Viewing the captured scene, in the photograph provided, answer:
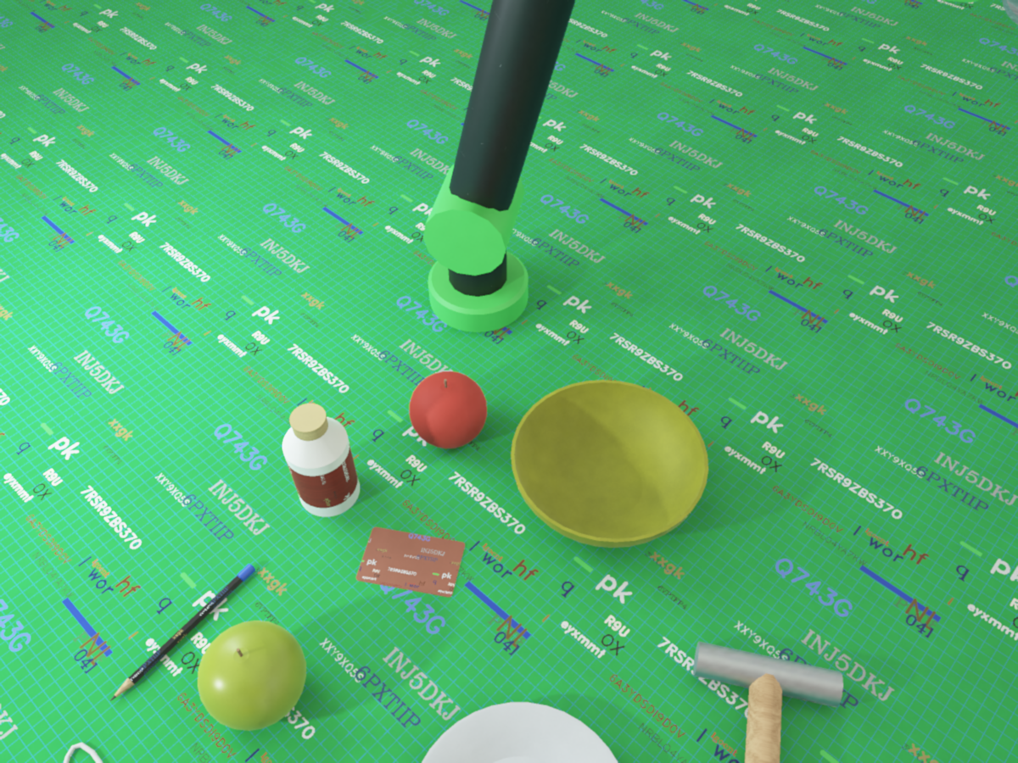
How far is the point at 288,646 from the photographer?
25.95 inches

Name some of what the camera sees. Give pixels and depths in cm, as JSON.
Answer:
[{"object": "card", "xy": [411, 561], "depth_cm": 76.9}, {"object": "pencil", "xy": [186, 629], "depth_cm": 72.3}]

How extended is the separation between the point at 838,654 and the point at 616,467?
0.25 meters

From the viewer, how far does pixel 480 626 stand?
731mm

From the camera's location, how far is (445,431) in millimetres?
803

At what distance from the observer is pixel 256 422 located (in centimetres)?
87.0

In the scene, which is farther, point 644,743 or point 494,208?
point 494,208

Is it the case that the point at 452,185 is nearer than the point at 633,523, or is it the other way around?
the point at 633,523

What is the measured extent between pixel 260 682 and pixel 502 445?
12.52 inches

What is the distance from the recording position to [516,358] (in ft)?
3.02

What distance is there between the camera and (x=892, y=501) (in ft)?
2.65

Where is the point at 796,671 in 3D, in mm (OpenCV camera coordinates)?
(223, 225, 678)

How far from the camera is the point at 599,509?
2.617 feet

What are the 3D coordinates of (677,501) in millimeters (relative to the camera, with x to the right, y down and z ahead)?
(151, 108, 785)

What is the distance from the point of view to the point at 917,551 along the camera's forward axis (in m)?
0.77

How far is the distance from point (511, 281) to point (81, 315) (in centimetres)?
47.8

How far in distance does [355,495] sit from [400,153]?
1.756ft

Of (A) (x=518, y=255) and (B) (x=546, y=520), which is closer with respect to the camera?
(B) (x=546, y=520)
